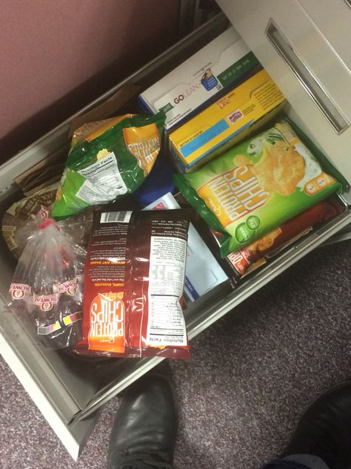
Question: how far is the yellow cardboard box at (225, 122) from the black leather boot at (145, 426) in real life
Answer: It's about 53.7 cm.

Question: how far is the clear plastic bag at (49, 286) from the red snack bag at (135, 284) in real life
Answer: It's about 11.6 cm.

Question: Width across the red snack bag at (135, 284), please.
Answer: It's about 12.4 cm across.

